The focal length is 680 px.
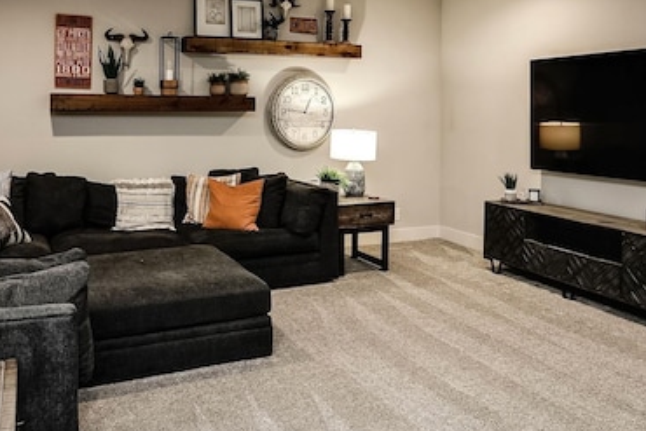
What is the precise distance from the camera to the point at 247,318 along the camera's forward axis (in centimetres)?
369

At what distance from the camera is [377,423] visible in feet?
9.93

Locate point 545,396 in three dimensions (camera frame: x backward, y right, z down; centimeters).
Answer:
(-333, 105, 86)

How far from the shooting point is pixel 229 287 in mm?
3664

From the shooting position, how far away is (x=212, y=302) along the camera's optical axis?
3574mm

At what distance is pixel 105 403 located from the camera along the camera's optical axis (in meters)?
3.16

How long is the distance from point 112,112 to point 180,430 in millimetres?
3341

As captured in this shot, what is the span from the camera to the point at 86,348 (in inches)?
106

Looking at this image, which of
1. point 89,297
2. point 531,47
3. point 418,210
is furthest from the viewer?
point 418,210

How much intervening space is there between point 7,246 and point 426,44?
176 inches

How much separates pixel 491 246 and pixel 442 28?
2478mm

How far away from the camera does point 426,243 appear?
22.8ft

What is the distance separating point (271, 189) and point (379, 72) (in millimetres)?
2010

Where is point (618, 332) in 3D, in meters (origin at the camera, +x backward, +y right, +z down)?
(-4.32, 1.82, 0.72)

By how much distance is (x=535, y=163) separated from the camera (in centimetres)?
579

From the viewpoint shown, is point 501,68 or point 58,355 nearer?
point 58,355

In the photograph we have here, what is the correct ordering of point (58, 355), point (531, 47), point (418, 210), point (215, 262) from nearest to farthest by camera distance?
point (58, 355) < point (215, 262) < point (531, 47) < point (418, 210)

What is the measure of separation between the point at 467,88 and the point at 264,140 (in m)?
2.07

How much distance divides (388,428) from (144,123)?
3.67 m

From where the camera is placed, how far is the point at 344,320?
4478 mm

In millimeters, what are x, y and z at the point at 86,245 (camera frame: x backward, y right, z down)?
(-4652, -1627, 203)

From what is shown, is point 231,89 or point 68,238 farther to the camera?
point 231,89

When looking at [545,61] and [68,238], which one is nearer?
[68,238]
